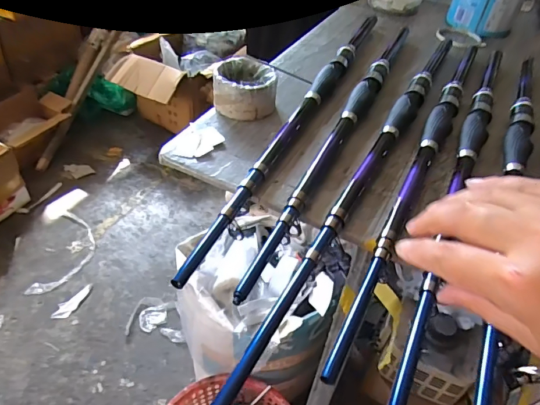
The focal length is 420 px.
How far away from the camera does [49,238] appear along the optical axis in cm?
138.8

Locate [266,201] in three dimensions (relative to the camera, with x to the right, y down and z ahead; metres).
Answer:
(-0.004, -0.002, 0.446)

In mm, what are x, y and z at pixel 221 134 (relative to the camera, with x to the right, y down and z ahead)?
(-59, -84, 521)

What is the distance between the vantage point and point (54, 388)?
1.051m

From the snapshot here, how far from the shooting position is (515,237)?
0.596ft

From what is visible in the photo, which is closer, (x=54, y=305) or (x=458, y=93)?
(x=458, y=93)

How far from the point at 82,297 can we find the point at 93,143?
2.445 feet

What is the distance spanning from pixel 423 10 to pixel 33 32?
1.568 metres

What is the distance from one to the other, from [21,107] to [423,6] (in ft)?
5.031

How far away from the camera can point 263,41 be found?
3.923ft

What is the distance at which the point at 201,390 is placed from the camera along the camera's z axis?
0.849m

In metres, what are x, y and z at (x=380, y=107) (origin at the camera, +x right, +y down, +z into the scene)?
(0.157, -0.134, 0.599)

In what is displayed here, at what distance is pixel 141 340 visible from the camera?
3.832 feet

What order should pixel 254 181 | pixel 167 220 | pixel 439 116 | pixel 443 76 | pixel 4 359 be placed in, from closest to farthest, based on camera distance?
pixel 254 181
pixel 439 116
pixel 443 76
pixel 4 359
pixel 167 220

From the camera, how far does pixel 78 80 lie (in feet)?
6.027

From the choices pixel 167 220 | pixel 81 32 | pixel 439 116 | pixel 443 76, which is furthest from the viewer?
pixel 81 32

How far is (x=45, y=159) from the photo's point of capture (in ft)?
5.299

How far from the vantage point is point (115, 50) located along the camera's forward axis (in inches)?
75.17

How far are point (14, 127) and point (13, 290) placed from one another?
713 mm

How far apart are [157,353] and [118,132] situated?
1.039 meters

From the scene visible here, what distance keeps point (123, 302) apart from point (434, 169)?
1.027m

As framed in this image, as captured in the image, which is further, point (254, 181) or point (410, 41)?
point (410, 41)

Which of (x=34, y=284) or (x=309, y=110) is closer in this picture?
(x=309, y=110)
